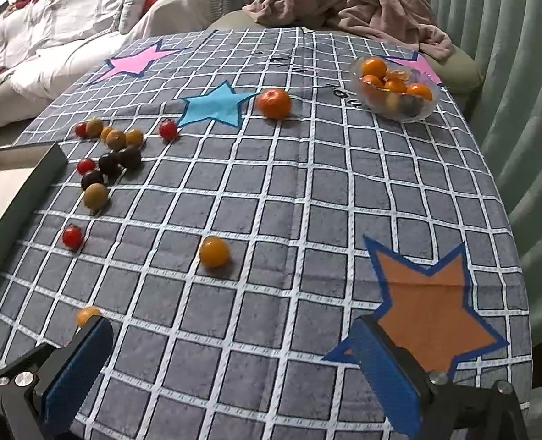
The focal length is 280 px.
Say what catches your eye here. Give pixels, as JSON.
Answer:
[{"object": "glass bowl", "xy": [421, 111]}]

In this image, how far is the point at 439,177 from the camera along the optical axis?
10.53 inches

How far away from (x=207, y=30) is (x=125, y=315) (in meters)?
0.678

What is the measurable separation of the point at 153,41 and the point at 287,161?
59.5cm

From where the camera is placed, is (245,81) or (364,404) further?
(245,81)

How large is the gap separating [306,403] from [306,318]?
5.8 cm

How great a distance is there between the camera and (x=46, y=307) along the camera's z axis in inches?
7.10

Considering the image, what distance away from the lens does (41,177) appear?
0.254 m

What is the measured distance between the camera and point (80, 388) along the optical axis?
64 mm

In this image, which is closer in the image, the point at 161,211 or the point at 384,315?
the point at 384,315

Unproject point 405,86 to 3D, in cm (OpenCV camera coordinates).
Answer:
(18.6, -17.9, 31.9)

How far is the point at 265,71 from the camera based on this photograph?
1.306ft

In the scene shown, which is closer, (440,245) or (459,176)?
(440,245)

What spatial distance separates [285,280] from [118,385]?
0.471 ft

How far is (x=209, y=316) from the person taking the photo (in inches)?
7.26

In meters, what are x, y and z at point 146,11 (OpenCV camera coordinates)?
(-0.508, -0.963, 0.924)

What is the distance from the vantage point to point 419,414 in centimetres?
5.5

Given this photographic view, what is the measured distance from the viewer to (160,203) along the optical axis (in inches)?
9.70
